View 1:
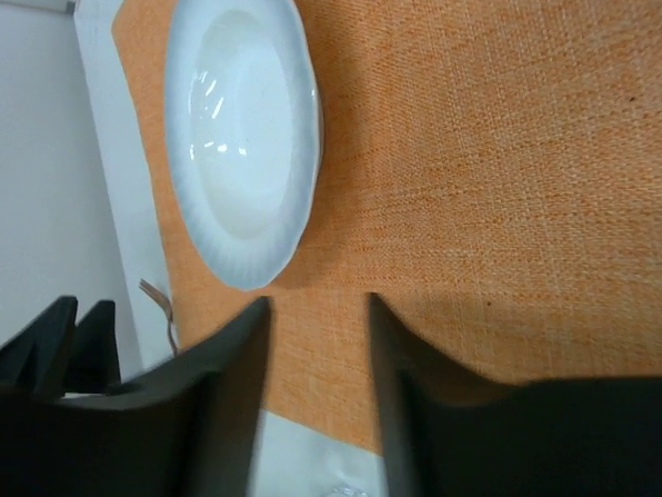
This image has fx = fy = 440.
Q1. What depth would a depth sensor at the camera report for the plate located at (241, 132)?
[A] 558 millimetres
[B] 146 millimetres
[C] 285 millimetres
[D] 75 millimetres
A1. [C]

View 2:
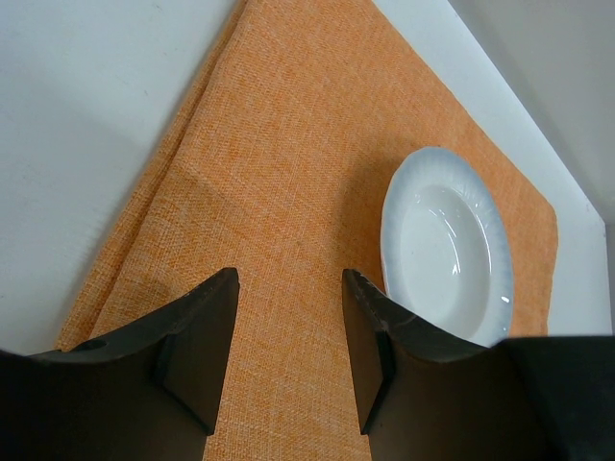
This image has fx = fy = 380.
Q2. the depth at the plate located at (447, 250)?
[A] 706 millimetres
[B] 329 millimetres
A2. [B]

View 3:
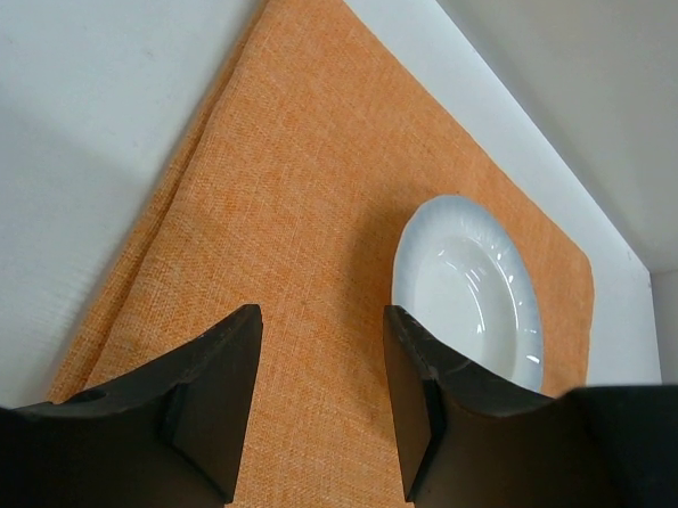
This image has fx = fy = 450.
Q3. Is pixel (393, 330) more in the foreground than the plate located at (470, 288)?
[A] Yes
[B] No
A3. [A]

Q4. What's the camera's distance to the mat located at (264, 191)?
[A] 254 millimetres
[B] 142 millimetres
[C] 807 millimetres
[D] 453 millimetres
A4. [A]

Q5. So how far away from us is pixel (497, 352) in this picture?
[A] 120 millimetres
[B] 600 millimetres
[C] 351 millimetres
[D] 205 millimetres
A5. [C]

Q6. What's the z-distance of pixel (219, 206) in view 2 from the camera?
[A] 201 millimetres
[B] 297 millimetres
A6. [A]

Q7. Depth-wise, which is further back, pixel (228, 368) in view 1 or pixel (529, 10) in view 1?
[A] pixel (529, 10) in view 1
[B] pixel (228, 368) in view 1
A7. [A]

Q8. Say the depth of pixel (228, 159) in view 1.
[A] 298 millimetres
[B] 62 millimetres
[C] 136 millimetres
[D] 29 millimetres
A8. [A]

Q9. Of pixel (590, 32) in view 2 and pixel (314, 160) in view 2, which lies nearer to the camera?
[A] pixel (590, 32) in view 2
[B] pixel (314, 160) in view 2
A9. [B]

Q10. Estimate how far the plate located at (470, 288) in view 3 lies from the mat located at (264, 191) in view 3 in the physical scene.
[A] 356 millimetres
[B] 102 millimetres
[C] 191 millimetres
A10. [C]

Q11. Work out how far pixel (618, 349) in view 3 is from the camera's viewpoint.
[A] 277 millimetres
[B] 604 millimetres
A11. [B]

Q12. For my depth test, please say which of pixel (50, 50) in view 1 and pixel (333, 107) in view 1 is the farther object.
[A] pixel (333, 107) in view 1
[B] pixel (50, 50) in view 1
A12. [B]

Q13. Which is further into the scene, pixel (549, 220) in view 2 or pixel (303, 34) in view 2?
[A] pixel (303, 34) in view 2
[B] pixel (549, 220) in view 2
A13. [B]

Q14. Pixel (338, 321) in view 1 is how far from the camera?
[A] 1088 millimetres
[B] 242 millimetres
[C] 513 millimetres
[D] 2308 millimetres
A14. [B]

